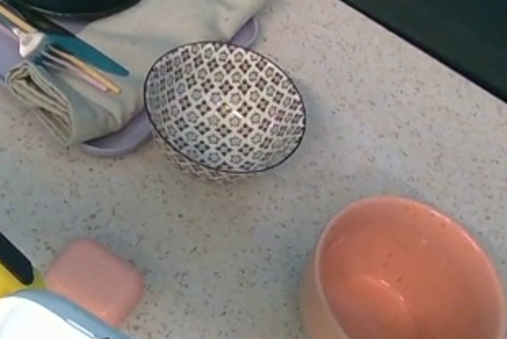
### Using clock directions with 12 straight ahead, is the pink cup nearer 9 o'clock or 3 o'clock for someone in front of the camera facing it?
9 o'clock

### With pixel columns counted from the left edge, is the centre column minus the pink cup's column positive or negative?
negative

